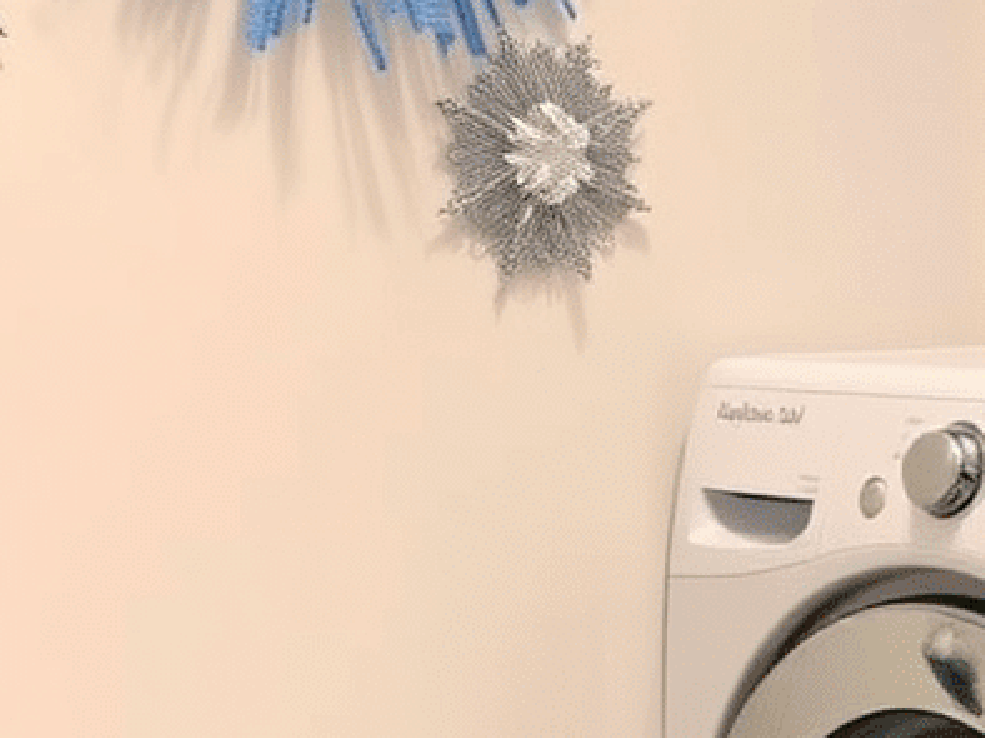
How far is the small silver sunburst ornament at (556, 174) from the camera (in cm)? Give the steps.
Opposite edges: (506, 34), (506, 284)
Physical size ~ 16.4 cm
Size in the image = 284 - 34 = 250 px
Focal length ~ 2900 px
Distance from the camera = focal length * physical size / size in the image = 2900 * 16.4 / 250 = 190.2 cm
